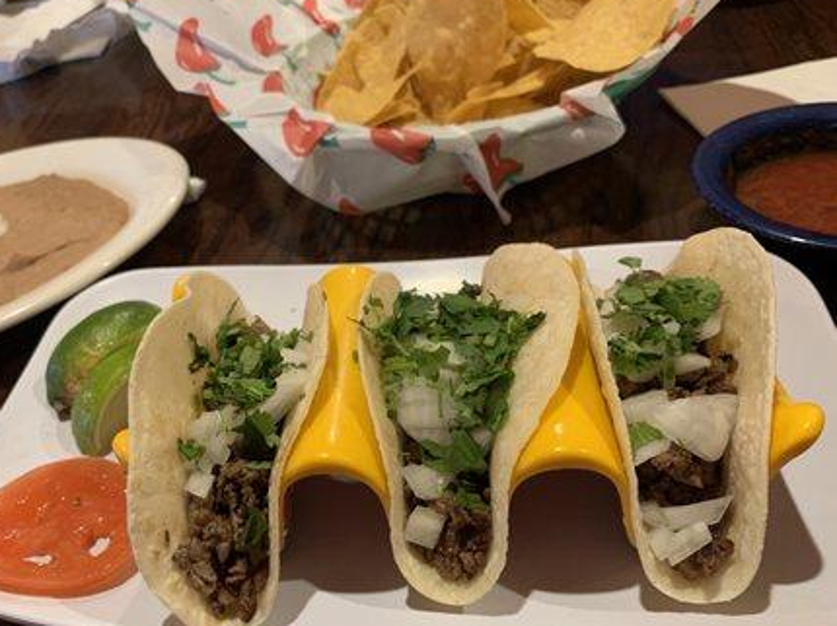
- The yellow taco holder: how long?
- Around 19.2 cm, longest side.
- Along the viewing direction, how far away is the tomato slice?
- It's roughly 38.6 cm from the lens.
- please estimate depth for the white paper napkin seen at (18, 35)
- The white paper napkin seen at (18, 35) sits about 77.7 cm away.
